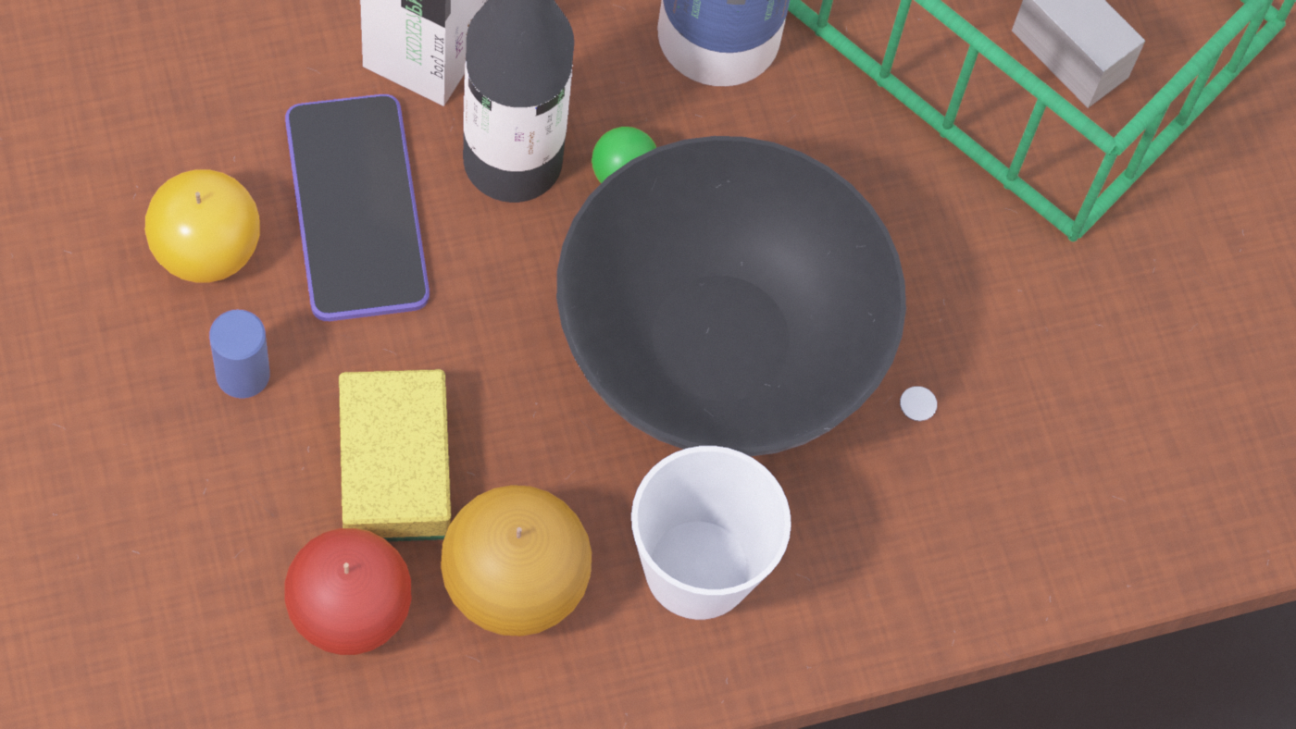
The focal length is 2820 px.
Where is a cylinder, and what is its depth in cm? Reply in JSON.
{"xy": [240, 353], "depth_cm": 156.5}
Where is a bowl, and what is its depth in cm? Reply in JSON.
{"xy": [730, 295], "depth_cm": 166.1}
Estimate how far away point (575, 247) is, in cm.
160.8
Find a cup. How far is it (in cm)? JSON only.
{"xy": [708, 529], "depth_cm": 159.9}
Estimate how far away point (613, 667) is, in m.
1.566
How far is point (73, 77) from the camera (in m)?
1.692
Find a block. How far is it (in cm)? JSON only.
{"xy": [1080, 43], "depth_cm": 170.0}
